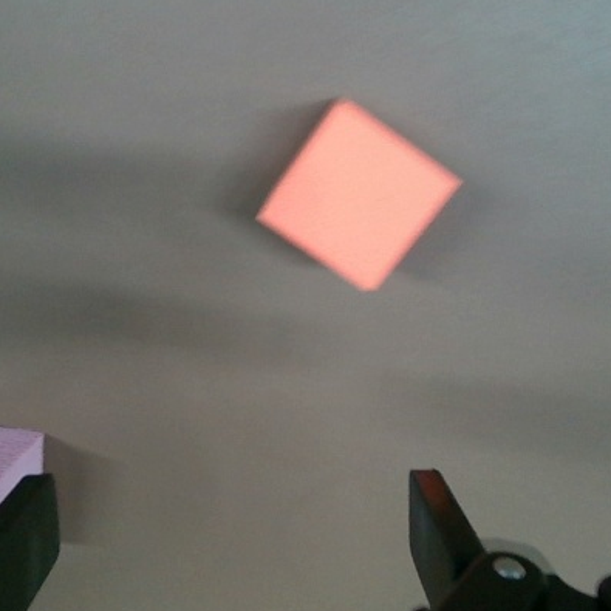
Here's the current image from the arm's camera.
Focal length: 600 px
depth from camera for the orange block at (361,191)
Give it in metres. It's 0.244 m away.
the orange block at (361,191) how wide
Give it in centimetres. About 5.9 cm.
